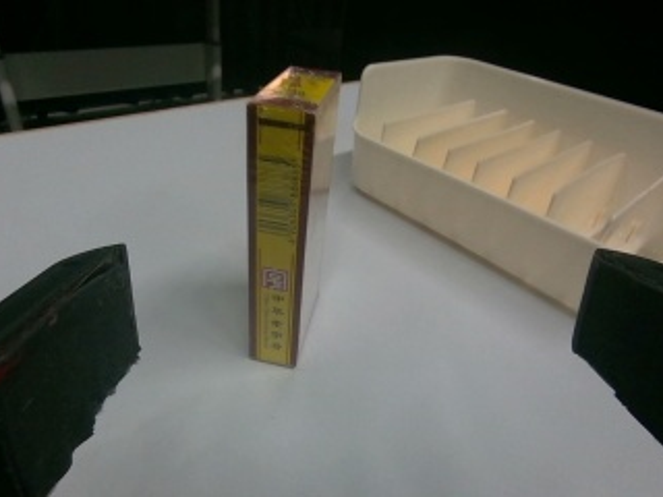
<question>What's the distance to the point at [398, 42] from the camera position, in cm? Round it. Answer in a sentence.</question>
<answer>In this image, the depth of the point at [398, 42] is roughly 92 centimetres.</answer>
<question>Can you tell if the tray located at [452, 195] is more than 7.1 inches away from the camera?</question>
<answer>Yep.</answer>
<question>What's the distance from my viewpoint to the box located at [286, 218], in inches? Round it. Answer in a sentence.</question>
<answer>Along the camera's viewing axis, the box located at [286, 218] is 7 inches out.</answer>
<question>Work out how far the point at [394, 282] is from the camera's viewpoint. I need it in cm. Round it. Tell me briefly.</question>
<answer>The point at [394, 282] is at a depth of 28 centimetres.</answer>
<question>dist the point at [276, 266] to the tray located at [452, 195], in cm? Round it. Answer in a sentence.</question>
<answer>Measured in 3D, the distance from the point at [276, 266] to the tray located at [452, 195] is 15 centimetres.</answer>
